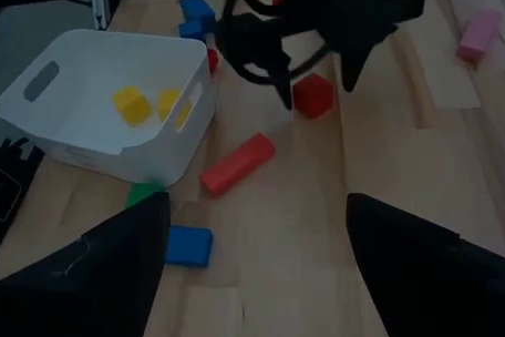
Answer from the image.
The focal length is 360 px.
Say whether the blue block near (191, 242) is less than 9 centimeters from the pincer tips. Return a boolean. false
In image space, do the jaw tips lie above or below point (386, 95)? below
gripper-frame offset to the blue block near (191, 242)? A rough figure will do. 0.04 meters left, then 0.13 meters down, then 0.16 meters forward
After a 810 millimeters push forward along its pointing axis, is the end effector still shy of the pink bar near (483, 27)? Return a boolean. false
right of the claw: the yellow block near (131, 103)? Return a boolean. false
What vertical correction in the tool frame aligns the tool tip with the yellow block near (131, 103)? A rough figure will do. 0.04 meters down
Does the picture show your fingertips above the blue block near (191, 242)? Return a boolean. true
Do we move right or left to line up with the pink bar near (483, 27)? right
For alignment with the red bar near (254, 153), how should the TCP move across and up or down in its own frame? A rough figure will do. 0.02 meters right, then 0.08 meters down
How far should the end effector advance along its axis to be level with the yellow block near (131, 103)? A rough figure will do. 0.30 meters
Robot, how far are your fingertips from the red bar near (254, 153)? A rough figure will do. 0.24 meters
